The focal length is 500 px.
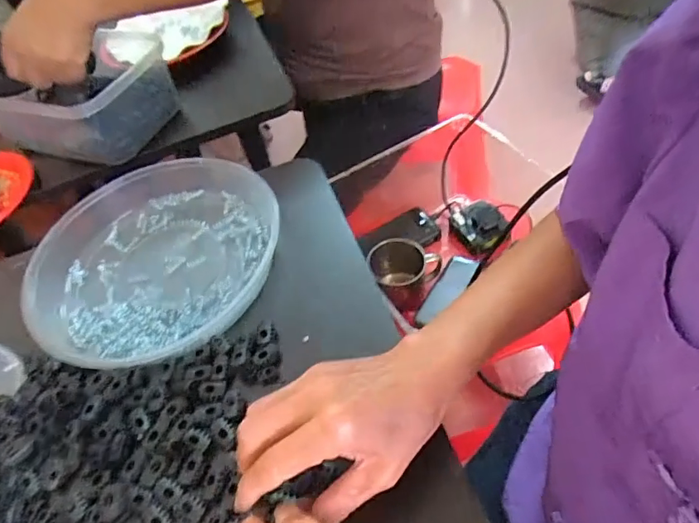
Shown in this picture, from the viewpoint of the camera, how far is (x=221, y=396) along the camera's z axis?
38.2 centimetres

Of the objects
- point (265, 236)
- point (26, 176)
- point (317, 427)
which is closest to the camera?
point (317, 427)

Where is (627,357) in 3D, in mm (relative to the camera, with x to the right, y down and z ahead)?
(168, 58, 300)

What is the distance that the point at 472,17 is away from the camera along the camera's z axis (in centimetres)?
94.4

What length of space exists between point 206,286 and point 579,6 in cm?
168.7

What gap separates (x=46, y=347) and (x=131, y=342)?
0.205ft

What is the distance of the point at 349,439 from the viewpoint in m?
0.261

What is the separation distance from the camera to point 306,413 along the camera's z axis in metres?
0.264

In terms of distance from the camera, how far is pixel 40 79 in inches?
21.23

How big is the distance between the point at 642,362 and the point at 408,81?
770 mm

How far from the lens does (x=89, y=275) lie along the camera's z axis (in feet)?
1.594

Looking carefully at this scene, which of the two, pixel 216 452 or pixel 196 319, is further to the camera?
pixel 196 319

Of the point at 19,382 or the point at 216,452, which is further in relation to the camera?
the point at 19,382

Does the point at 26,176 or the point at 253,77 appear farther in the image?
the point at 253,77

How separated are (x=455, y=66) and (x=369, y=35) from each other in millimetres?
335

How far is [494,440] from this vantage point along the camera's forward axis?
492mm

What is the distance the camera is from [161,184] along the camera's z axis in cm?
54.0

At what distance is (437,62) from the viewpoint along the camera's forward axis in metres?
0.936

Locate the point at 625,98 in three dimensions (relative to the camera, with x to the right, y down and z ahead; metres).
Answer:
(0.148, -0.087, 0.266)

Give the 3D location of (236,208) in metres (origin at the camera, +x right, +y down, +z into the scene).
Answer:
(-0.116, -0.054, 0.510)

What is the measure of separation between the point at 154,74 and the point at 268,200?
0.895 feet

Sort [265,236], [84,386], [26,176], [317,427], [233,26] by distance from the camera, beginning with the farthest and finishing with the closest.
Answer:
[233,26] > [26,176] > [265,236] > [84,386] > [317,427]

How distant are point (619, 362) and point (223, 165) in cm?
40.0
